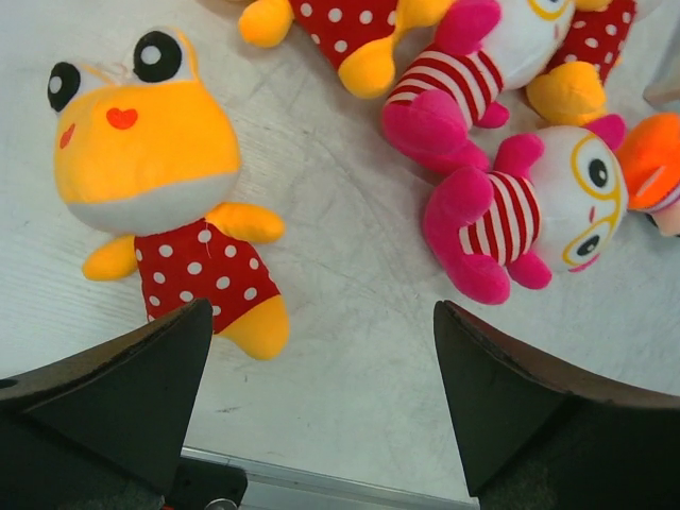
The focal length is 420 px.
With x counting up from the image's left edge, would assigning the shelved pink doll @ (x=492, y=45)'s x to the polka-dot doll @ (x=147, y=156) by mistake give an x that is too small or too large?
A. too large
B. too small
A.
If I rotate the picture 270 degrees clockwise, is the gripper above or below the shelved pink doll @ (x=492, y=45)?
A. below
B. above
A.
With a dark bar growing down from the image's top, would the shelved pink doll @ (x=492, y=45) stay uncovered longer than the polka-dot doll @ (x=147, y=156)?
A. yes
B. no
B.
